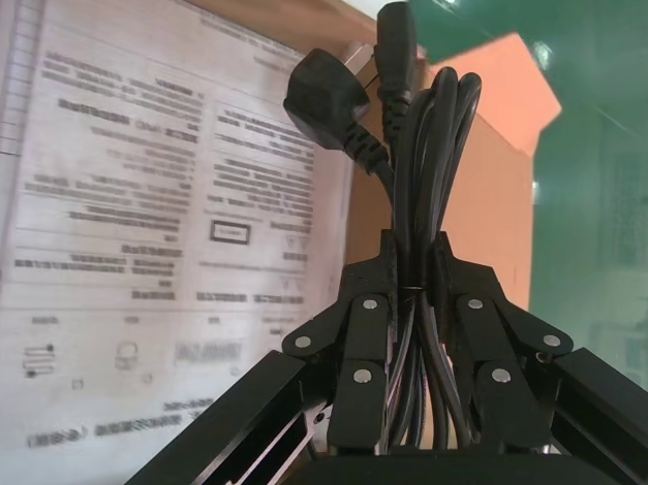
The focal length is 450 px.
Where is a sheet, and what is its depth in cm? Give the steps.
Position in the image: (136, 227)
Edges: (7, 229), (332, 273)
Size in the image = √((332 − 7)² + (273 − 229)²) = 328 px
Physical size ≈ 14.9 cm
Distance from the camera = focal length × physical size ÷ size in the image = 450 × 14.9 ÷ 328 = 20.4 cm
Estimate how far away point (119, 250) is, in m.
0.19
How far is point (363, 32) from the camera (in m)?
0.24
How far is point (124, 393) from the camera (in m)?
0.19
